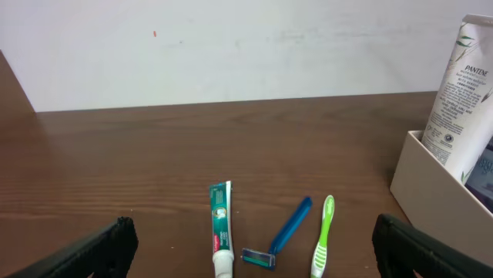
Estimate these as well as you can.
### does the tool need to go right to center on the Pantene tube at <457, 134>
Yes.

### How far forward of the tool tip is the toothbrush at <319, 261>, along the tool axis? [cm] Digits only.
10.0

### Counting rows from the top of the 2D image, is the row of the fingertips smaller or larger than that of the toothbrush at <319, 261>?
Smaller.

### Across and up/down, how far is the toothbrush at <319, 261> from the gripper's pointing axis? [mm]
right: 72, down: 147

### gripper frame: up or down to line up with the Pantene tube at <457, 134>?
down

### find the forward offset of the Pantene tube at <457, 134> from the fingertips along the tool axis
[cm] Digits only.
13.9

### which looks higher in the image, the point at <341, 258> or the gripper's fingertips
The gripper's fingertips.

